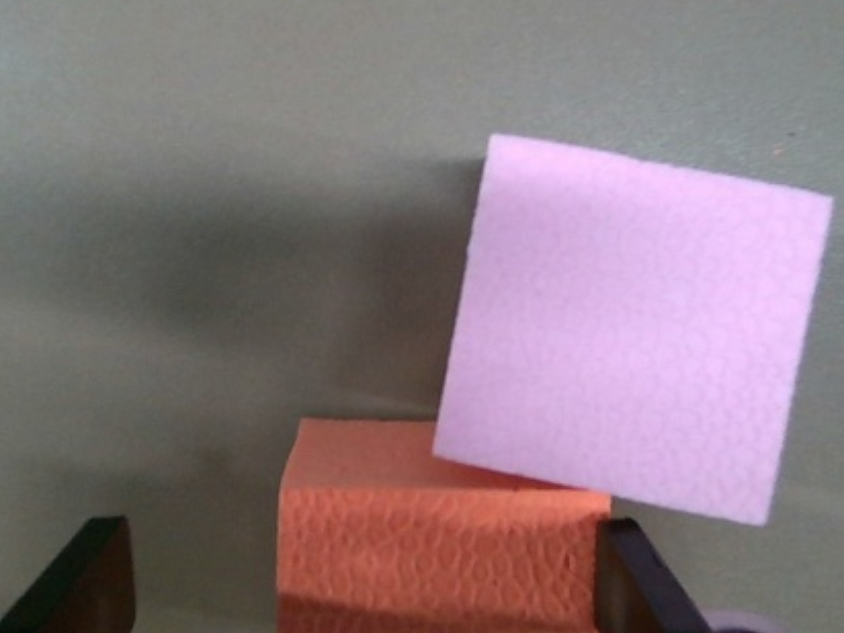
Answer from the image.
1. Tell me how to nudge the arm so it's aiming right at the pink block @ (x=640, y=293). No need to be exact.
Right 49 millimetres and up 52 millimetres
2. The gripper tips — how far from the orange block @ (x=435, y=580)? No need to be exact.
26 millimetres
